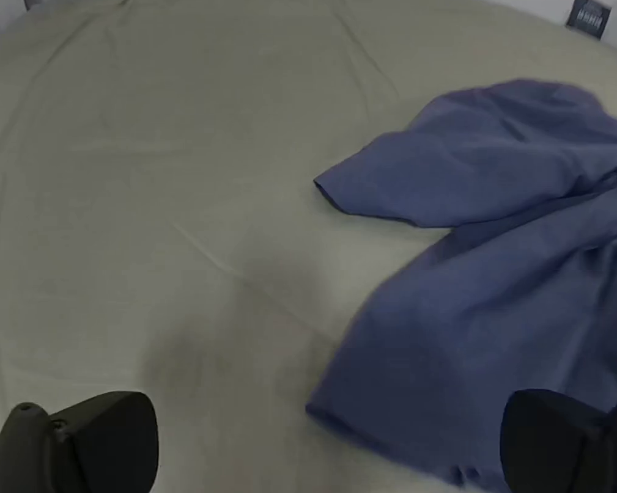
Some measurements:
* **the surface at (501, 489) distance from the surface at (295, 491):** 0.093m.
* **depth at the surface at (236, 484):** 0.127m.
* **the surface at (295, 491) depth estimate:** 0.126m.
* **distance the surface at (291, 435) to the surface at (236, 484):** 0.034m.
